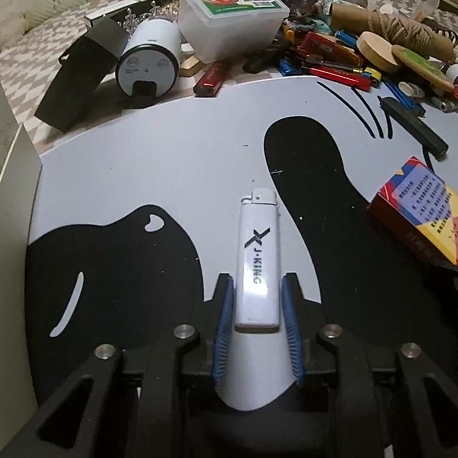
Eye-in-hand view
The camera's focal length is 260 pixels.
Rebuilding this photo as paper cutout layers, should the white lighter be placed in front of the white cylinder at (150, 57)?
Answer:
Yes
If a photographer sorted just the white cylinder at (150, 57) and the white lighter into near and far layers, would the white lighter go in the foreground or the background?
Answer:
The foreground
With y growing downward, would a filter keeping objects whose y is smaller than the y of the white cylinder at (150, 57) keep the white lighter?
Answer:
No
Would light from a torch held at the white lighter have to travel left or right across the picture to reach the white cylinder at (150, 57)?
Answer:
Left
Rotate the picture 90 degrees clockwise. Does the white cylinder at (150, 57) end up below or above the white lighter?
Answer:
Above
